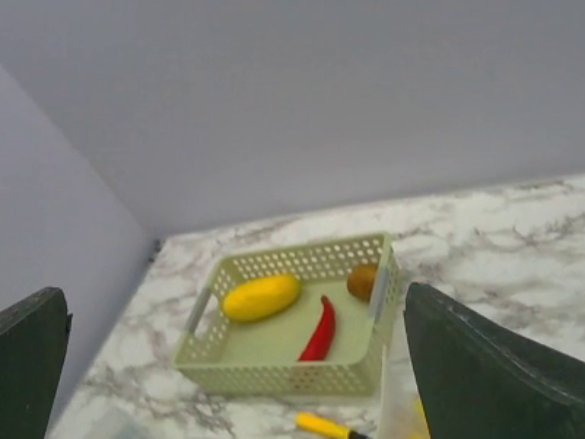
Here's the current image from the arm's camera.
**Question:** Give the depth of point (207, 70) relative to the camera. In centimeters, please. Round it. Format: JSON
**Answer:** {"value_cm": 88}

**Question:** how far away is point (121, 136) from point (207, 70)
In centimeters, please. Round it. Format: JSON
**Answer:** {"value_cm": 26}

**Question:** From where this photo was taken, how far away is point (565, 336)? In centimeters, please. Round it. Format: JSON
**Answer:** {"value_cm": 64}

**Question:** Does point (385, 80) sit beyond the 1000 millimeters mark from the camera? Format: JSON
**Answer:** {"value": false}

